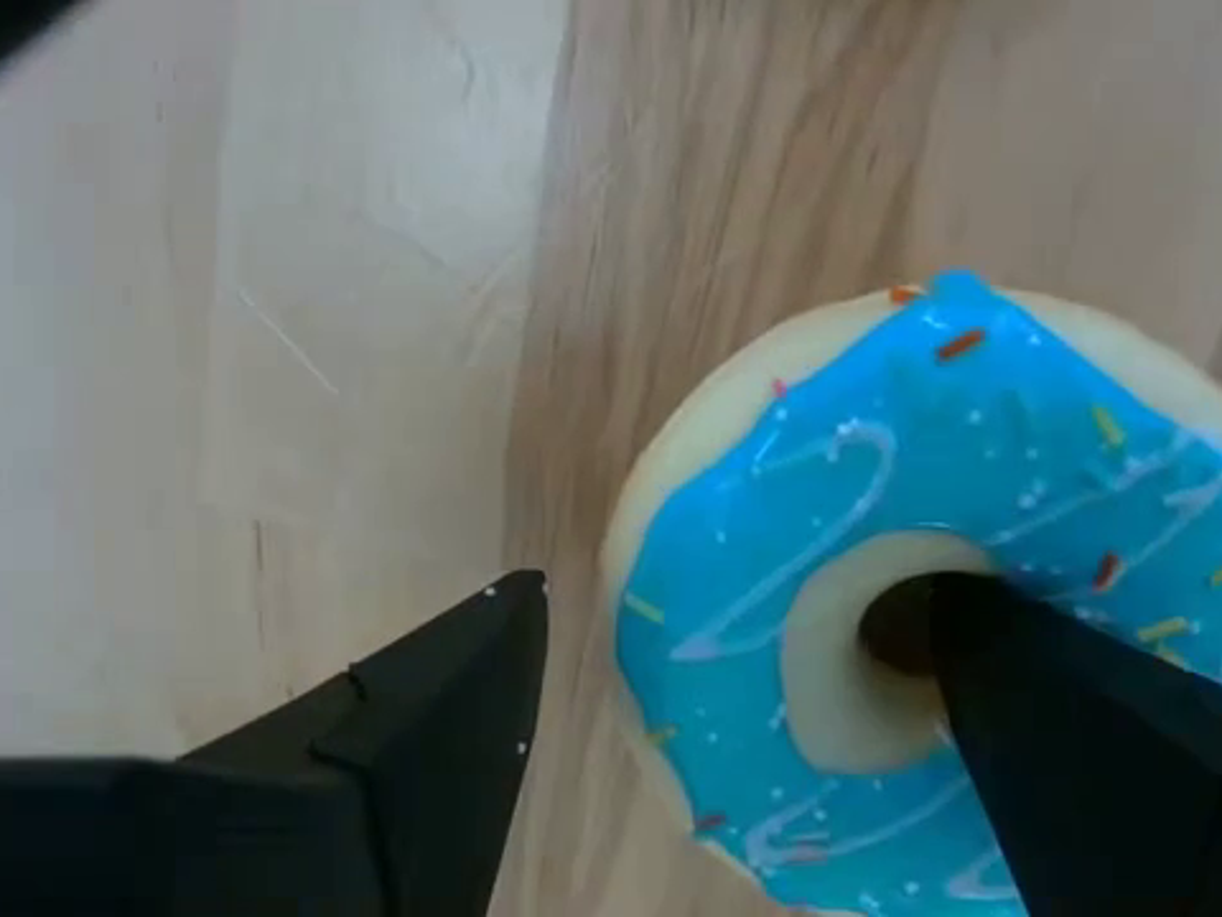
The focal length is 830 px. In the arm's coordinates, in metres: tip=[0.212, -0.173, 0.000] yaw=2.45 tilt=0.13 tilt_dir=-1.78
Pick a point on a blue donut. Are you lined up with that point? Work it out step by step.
Blue donut: pixel (889, 477)
Spot straight below the gripper: (746, 610)
Error right in the image: about 0.014 m
Error up in the image: about 0.024 m
Image right, in the arm's axes = (cos(yaw), sin(yaw)) = (cos(2.45), sin(2.45)) = (-0.770, 0.638)
Image up, in the arm's axes = (-sin(yaw), cos(yaw)) = (-0.638, -0.770)
Move = error right * image right + error up * image up = 0.014 * (-0.770, 0.638) + 0.024 * (-0.638, -0.770) = (-0.026, -0.010) m
Target = tip + move = (0.212, -0.173) + (-0.026, -0.010) = (0.186, -0.183) m
Length of the move = sqrt((-0.026)^2 + (-0.010)^2) = 0.028 m
Lined up (within 0.02 m)? 0.028 >= 0.02, so no
